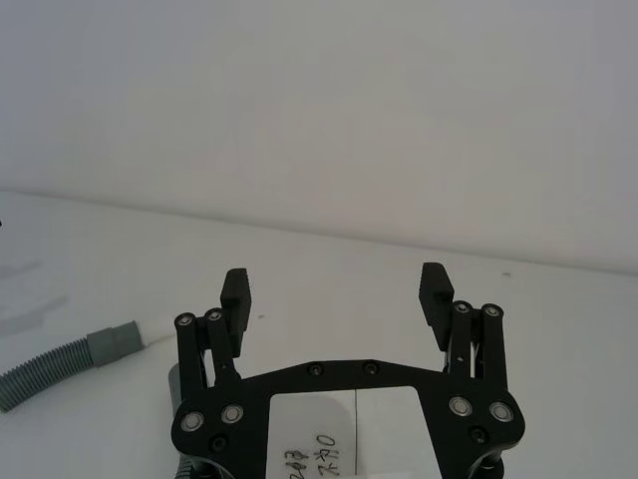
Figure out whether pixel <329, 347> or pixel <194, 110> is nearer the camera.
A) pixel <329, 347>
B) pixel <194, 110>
A

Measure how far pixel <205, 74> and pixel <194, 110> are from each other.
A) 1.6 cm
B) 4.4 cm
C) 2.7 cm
B

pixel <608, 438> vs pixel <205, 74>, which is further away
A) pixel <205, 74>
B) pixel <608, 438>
A

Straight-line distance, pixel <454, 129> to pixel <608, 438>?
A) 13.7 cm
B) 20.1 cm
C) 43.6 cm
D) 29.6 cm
D

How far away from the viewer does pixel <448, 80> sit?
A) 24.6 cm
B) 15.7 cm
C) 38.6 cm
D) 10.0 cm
C

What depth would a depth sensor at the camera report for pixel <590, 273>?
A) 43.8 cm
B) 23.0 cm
A

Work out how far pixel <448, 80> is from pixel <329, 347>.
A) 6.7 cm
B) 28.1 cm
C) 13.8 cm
B

